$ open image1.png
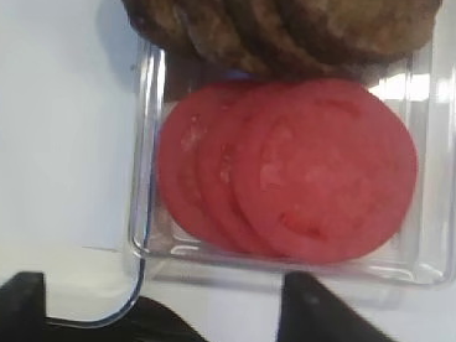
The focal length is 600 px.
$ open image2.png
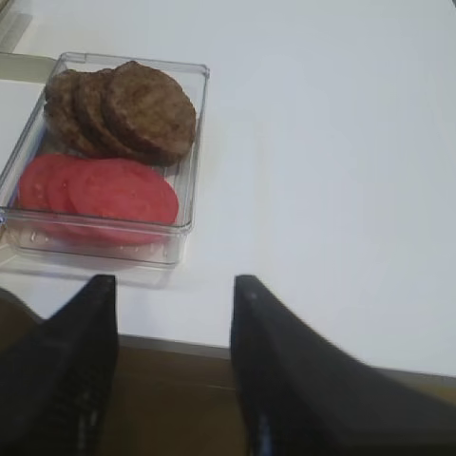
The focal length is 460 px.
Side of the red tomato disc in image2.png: left.
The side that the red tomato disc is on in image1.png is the right.
